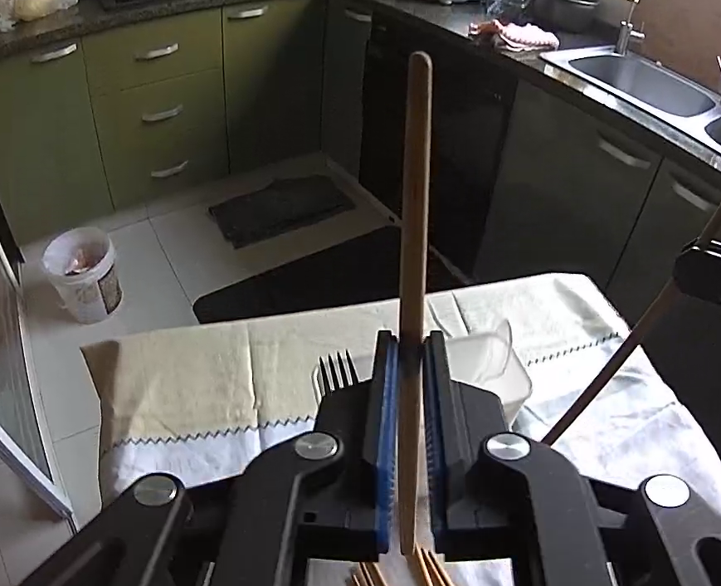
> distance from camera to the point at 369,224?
Around 1847 millimeters
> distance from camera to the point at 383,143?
Around 1657 millimeters
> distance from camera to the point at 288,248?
Around 1748 millimeters
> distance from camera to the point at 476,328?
Around 582 millimeters
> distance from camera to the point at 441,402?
Around 97 millimeters
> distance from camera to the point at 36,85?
Around 1224 millimeters
